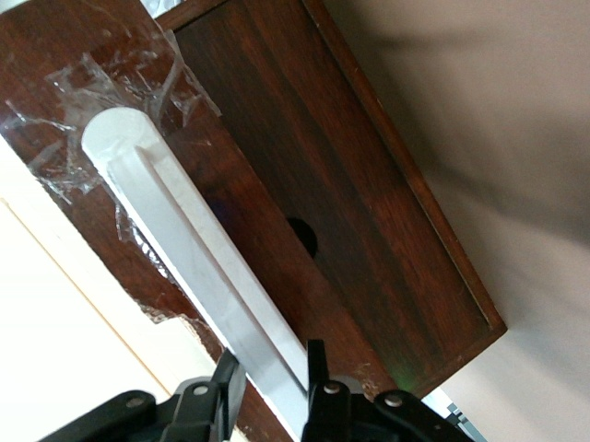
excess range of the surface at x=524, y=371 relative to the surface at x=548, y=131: 18.3 cm.
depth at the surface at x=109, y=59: 15.2 cm.
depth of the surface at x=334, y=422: 9.3 cm.
